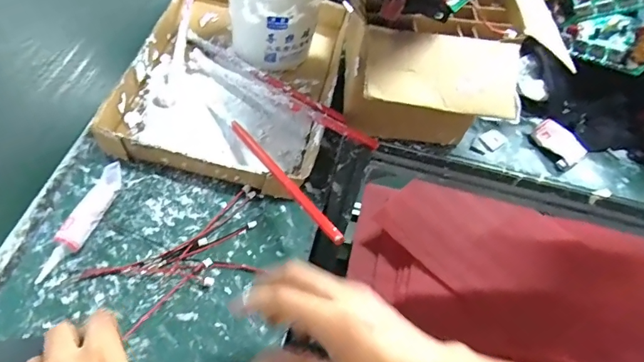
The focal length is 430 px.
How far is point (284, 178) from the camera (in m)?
0.414
